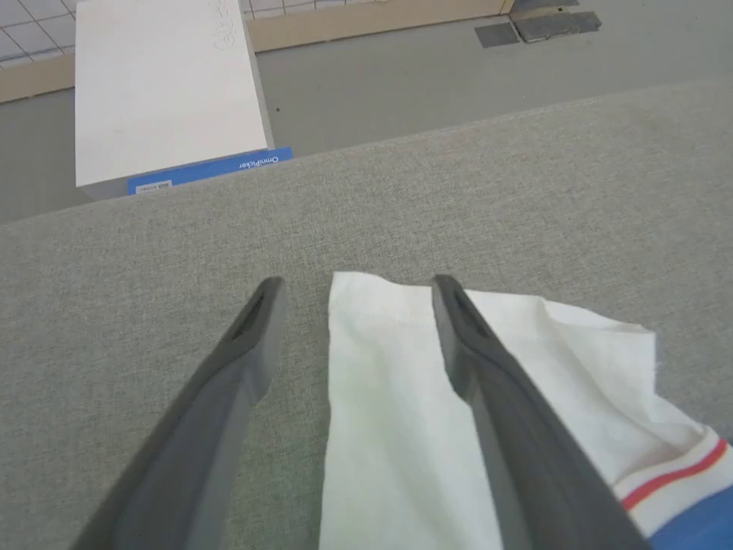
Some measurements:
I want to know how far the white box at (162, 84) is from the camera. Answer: 37.7 cm
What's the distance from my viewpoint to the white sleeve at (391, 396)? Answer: 13.3 cm
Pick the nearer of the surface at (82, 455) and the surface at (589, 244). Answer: the surface at (82, 455)
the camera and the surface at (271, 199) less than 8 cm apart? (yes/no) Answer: no
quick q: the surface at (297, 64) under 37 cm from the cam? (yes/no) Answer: no
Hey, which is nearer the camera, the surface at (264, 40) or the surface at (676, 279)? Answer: the surface at (676, 279)
